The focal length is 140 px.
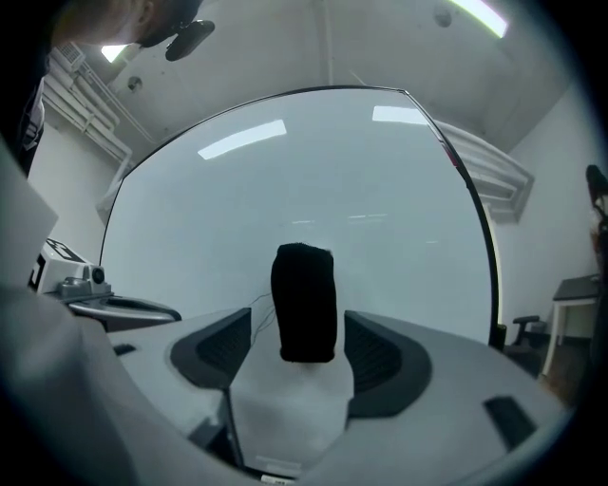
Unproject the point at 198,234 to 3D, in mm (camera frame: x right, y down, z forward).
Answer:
(-176, -11, 212)

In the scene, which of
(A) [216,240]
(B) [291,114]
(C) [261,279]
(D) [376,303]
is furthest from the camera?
(B) [291,114]

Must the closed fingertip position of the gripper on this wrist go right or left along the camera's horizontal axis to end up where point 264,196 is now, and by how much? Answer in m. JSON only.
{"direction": "left", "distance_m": 0.050}

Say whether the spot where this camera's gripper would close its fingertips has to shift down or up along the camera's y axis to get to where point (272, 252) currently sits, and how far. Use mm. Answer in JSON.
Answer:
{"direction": "up", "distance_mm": 39}

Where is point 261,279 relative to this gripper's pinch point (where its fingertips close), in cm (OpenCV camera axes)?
(-4.5, -0.4, 7.2)

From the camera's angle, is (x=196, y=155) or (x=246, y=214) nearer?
(x=246, y=214)

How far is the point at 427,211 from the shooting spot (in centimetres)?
16.9

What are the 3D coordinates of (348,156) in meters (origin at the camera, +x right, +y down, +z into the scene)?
(0.076, -0.140, 0.210)

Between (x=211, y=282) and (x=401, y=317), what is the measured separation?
26.1 cm

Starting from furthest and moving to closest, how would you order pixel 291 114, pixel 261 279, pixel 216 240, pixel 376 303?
pixel 291 114 > pixel 216 240 > pixel 261 279 > pixel 376 303

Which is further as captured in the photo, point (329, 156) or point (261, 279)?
point (329, 156)

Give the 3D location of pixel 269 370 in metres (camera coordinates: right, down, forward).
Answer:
(-0.042, 0.166, 0.145)

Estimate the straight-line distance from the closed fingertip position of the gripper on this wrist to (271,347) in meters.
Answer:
0.098

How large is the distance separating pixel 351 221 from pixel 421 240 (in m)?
0.101

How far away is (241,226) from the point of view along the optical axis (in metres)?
0.203

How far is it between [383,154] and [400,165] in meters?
0.035

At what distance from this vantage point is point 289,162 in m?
0.221

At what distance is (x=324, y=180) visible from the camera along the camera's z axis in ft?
0.666

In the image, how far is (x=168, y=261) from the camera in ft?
0.689

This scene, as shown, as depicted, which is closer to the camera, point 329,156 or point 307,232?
point 307,232

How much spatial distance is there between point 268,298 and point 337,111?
0.381m

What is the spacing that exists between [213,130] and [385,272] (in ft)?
1.658

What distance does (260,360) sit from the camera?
0.493 feet

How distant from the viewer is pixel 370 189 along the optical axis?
19.0 cm

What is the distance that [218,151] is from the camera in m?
0.262

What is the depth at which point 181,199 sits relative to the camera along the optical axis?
243 mm

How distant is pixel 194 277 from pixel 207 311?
0.059 metres
